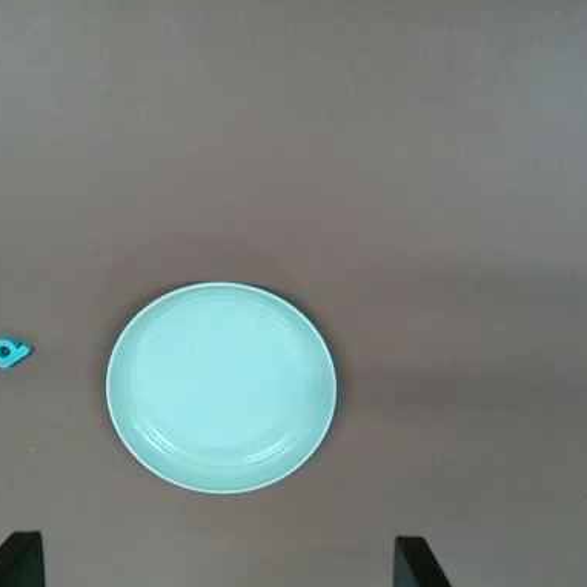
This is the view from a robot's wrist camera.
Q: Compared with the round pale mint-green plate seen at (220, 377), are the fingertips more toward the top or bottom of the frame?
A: Bottom.
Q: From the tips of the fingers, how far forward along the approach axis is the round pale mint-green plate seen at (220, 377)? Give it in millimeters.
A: 368 millimeters.
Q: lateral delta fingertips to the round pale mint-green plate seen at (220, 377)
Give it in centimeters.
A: Left: 2.4 centimeters.
